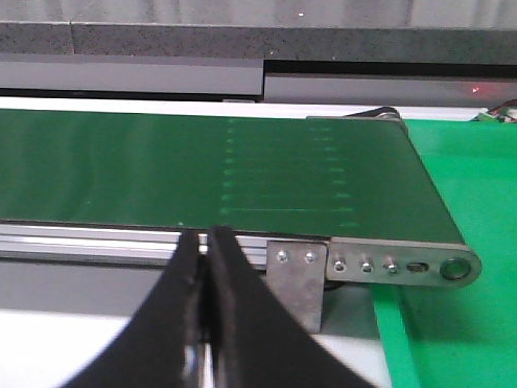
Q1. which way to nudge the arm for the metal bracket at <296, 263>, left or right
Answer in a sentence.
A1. Aligning the TCP with the metal bracket at <296, 263> requires a shift to the right.

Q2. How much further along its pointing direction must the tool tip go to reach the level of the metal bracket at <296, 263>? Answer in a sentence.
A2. Along the tool axis, the metal bracket at <296, 263> sits beyond the tool tip by 0.147 m.

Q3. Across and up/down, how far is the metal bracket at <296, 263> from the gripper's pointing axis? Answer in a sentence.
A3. The alignment correction needed for the metal bracket at <296, 263> in gripper coordinates is 0.051 m right and 0.103 m down.

